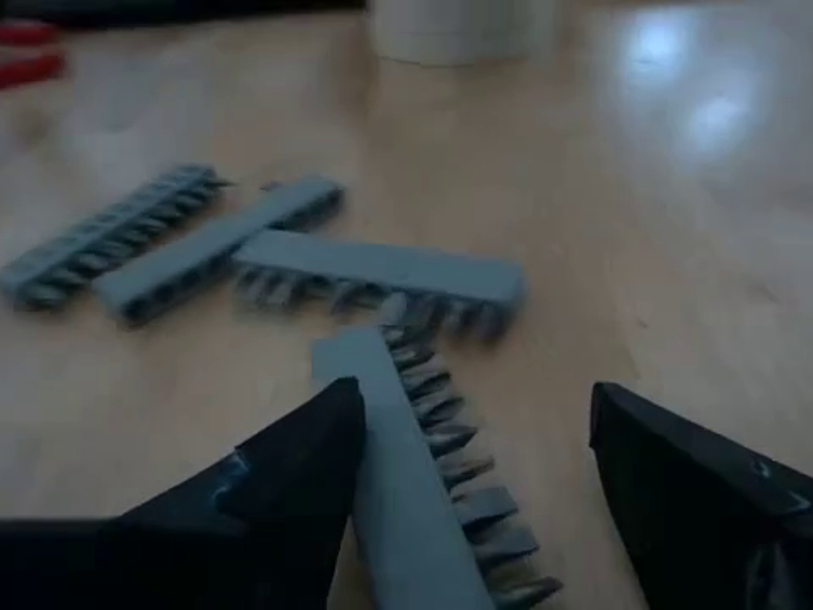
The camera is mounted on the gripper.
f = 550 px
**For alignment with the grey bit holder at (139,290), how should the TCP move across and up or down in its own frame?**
left by 87 millimetres, up by 8 millimetres

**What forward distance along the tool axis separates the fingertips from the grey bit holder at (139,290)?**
43 millimetres

